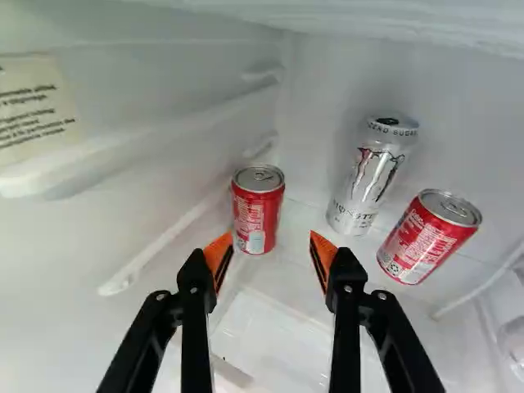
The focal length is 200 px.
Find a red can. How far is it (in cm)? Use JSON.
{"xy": [439, 220], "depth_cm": 17.6}
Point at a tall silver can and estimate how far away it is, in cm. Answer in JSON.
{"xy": [386, 135], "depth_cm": 19.2}
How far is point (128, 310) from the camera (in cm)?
15.0
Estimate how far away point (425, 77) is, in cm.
20.6
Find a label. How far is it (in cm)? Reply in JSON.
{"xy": [46, 124], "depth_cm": 7.9}
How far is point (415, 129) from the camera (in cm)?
19.2
